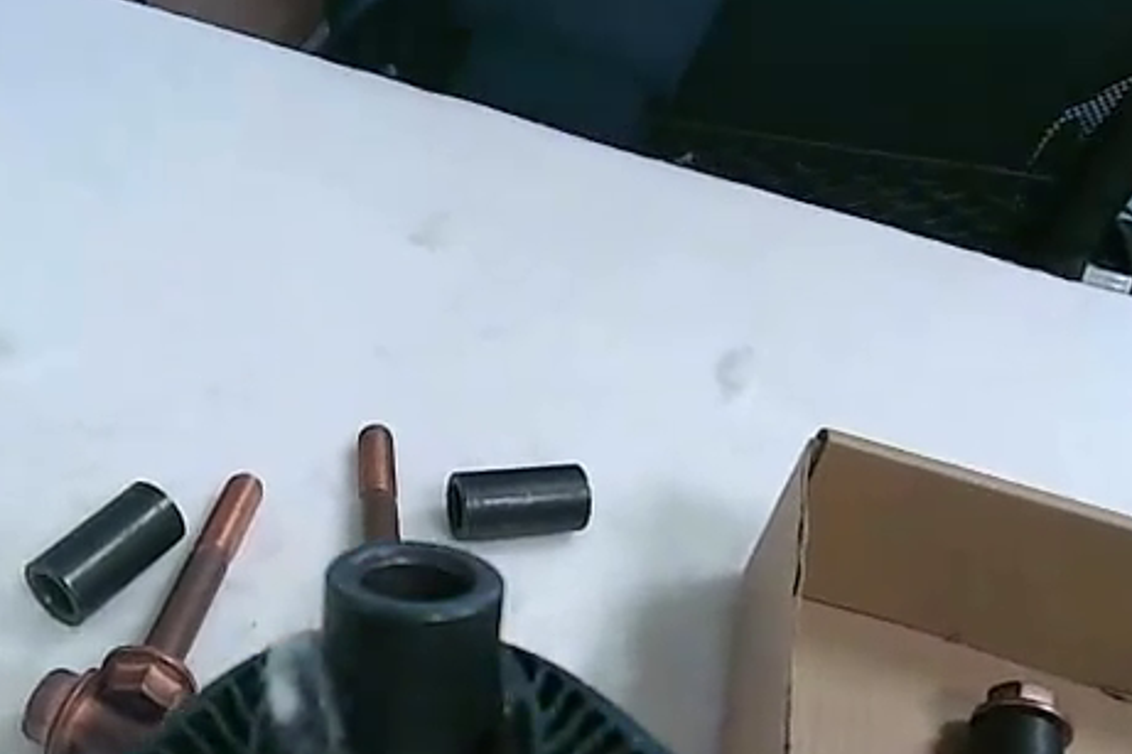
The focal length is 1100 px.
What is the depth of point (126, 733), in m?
0.232
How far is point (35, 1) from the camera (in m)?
0.523
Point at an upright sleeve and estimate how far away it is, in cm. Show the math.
Location: (401, 752)
Edge pixels: (327, 725), (502, 725)
Size in the image = 502 - 327 = 175 px
Physical size ~ 1.9 cm
Distance = focal length * physical size / size in the image = 1100 * 1.9 / 175 = 11.9 cm
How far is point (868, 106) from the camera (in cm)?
65.9
